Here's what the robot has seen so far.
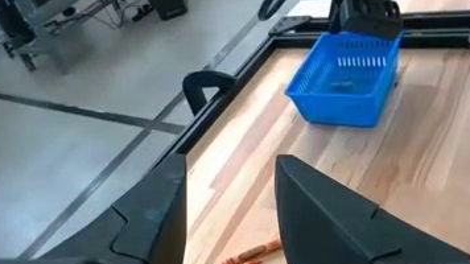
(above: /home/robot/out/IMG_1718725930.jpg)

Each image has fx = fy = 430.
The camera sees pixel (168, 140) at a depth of 218 cm.
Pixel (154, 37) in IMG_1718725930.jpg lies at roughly 339 cm from the camera.
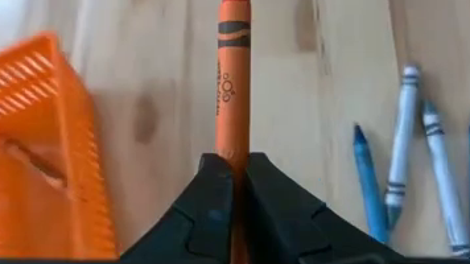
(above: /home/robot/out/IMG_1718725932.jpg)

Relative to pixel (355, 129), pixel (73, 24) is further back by 7 cm.
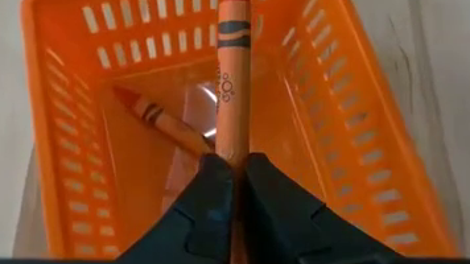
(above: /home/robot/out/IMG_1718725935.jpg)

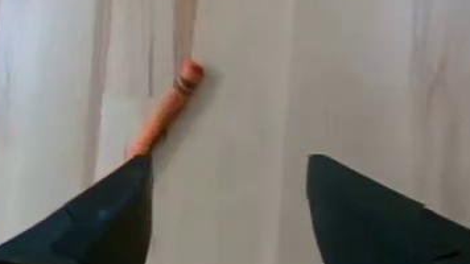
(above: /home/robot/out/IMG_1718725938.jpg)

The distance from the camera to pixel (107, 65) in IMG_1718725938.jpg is 20 cm.
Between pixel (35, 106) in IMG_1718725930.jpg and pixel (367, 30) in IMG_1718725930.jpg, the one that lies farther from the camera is pixel (35, 106) in IMG_1718725930.jpg.
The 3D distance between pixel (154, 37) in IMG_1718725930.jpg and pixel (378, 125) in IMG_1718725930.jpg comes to 306 cm.
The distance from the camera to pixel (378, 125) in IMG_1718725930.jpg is 54 cm.
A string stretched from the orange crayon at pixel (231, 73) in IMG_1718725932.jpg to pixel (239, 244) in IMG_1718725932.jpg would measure 4 cm.
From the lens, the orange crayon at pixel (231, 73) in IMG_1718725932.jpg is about 10 cm away.
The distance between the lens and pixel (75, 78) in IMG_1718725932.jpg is 27 cm.
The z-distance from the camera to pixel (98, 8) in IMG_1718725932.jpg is 32 cm.
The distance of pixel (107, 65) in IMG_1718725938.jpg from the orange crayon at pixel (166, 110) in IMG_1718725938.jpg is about 4 cm.
